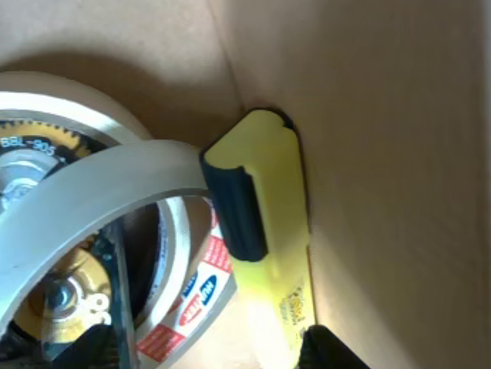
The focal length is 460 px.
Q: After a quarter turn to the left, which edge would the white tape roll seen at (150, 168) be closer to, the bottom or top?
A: Bottom.
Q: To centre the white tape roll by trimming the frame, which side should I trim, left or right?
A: Right.
